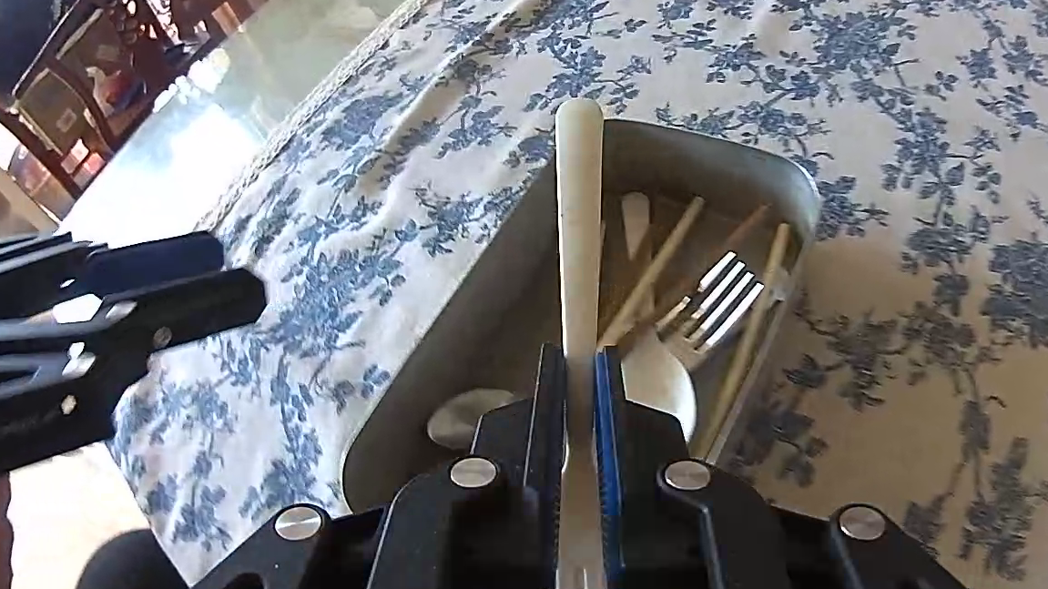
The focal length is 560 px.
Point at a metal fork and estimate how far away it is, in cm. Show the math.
Pixel: (710, 312)
Edges: (671, 352), (751, 271)
Span in pixels = √((751 - 671)² + (352 - 271)²) = 114 px
Physical span ≈ 4.7 cm
Distance = focal length · physical span / span in pixels = 560 · 4.7 / 114 = 23.1 cm
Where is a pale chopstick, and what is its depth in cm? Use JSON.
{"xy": [650, 275], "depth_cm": 25.3}
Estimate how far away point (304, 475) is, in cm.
24.4
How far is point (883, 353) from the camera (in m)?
0.216
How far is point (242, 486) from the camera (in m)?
0.246
